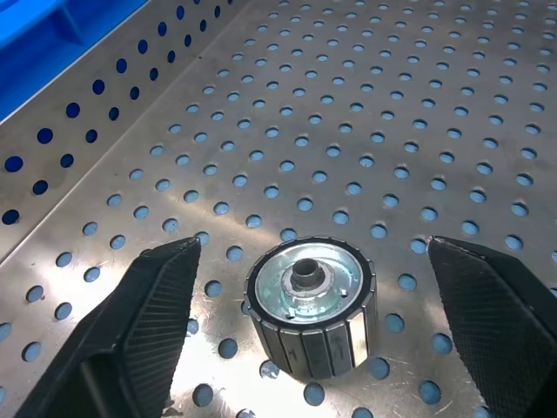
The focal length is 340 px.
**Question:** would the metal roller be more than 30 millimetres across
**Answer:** yes

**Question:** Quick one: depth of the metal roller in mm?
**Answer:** roughly 108 millimetres

